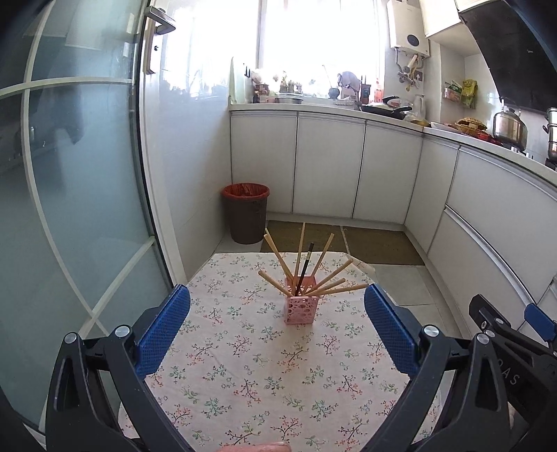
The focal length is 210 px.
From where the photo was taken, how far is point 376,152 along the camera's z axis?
1.16 metres

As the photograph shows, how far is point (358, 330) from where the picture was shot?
0.46 m

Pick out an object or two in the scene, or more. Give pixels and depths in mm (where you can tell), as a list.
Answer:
- pink perforated holder [301,309]: 463 mm
- red liner [246,190]: 1307 mm
- glass door [70,209]
- floral cloth [251,376]: 362 mm

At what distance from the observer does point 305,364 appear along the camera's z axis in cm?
38.9

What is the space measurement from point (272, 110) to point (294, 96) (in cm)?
49.5

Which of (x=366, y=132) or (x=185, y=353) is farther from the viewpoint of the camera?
(x=366, y=132)

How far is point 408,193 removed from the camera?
1.25 metres

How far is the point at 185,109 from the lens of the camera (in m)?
0.68

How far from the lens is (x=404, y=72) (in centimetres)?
121.0

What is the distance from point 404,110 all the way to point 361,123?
1.003 feet

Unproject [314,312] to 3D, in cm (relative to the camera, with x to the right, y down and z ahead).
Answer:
(8.4, 19.9, 47.1)

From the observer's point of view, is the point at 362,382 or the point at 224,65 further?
the point at 224,65

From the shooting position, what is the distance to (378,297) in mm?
92

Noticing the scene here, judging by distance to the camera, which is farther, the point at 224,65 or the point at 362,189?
the point at 362,189

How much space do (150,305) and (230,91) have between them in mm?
1184

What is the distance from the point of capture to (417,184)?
1178 millimetres

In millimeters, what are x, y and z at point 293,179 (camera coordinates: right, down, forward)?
(91, -296, 1321)

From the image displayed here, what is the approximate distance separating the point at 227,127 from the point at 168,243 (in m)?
0.90
